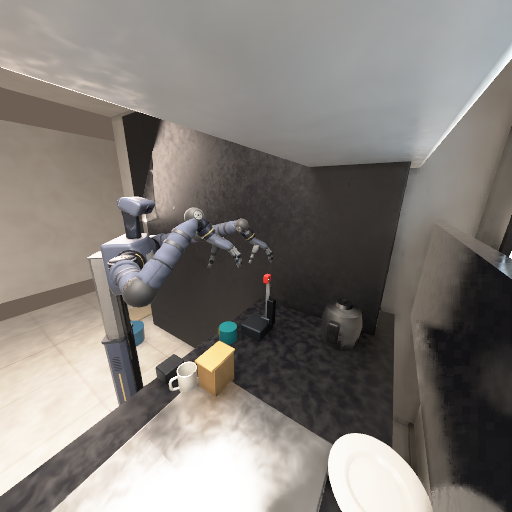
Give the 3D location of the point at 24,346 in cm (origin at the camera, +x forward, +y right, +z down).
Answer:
(234.6, -263.0, 102.8)

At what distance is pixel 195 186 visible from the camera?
1.734 m

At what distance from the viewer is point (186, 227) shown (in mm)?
705

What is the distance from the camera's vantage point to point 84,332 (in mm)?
2591

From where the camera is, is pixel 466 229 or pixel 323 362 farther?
pixel 466 229

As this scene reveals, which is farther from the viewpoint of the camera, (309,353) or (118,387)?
(118,387)

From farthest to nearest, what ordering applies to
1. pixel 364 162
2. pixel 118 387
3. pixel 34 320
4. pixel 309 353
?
pixel 34 320
pixel 118 387
pixel 309 353
pixel 364 162

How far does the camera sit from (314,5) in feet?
0.562

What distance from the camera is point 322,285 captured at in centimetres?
132.4

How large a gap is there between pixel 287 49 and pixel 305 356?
1140 millimetres

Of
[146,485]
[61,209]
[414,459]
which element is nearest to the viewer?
[146,485]

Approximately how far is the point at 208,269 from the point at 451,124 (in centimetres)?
172.9

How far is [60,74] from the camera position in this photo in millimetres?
278

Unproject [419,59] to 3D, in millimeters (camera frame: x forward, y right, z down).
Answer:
(238, 188, -226)

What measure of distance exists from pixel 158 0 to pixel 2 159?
4.743 m

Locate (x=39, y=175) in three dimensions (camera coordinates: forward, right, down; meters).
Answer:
(3.340, -3.501, -1.302)

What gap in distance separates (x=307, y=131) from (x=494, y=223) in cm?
108.1

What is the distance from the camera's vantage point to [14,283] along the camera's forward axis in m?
3.311

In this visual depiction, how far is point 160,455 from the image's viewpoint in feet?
2.110

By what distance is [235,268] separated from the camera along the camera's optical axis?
170.5 centimetres

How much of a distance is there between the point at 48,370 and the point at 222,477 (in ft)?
8.122

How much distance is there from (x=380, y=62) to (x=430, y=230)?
4.401ft

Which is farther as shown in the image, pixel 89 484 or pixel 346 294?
pixel 346 294
